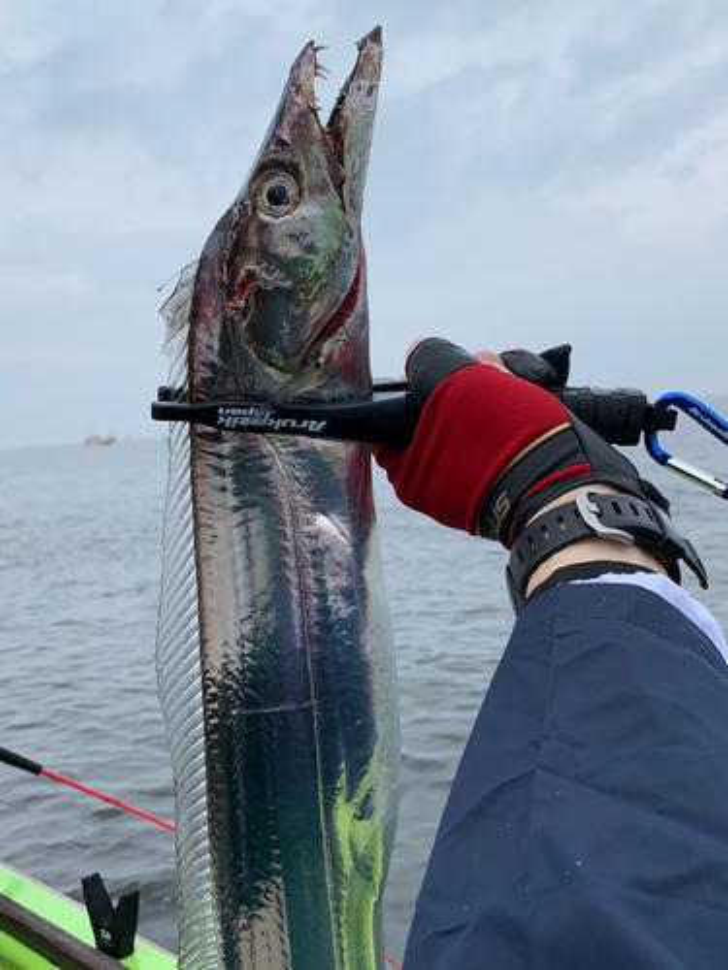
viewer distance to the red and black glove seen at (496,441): 596 millimeters
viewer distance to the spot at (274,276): 635 millimeters
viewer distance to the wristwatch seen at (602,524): 530 millimeters
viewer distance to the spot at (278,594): 644 millimeters
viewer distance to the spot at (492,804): 438 millimeters
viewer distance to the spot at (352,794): 644 millimeters
